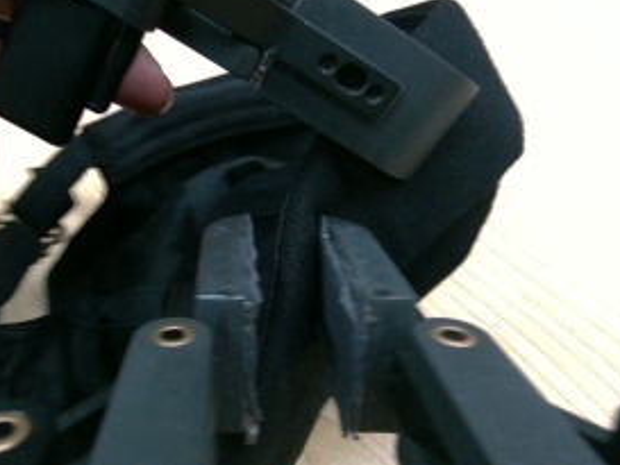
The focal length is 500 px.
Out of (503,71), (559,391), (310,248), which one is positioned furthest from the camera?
(503,71)

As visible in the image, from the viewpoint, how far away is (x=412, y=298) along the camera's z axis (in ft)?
0.254

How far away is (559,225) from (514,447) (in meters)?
0.221

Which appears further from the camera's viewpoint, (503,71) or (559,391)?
(503,71)

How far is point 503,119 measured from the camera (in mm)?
101

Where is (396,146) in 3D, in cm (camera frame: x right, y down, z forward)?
(1.4, -1.4, 8.5)

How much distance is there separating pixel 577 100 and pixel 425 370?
317 millimetres

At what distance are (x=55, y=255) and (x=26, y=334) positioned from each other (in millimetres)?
48

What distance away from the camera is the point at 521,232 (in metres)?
0.245

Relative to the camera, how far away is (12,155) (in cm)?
25.8

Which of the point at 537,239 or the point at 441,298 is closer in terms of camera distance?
the point at 441,298

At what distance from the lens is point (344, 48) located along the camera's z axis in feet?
0.249

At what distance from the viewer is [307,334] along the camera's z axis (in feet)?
0.308

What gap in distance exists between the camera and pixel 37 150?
0.858ft

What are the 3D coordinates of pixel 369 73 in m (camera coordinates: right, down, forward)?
(0.009, -0.025, 0.079)

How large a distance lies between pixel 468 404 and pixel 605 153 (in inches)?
10.97

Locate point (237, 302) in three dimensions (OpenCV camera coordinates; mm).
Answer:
(-11, 11, 74)

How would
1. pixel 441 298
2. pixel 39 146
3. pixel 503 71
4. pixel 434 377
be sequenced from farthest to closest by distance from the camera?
1. pixel 503 71
2. pixel 39 146
3. pixel 441 298
4. pixel 434 377

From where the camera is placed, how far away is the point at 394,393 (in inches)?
2.95

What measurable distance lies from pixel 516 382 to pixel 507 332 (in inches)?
6.03

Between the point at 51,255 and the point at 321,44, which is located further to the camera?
the point at 51,255

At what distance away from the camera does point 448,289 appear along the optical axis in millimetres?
218

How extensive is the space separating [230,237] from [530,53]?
0.345 meters
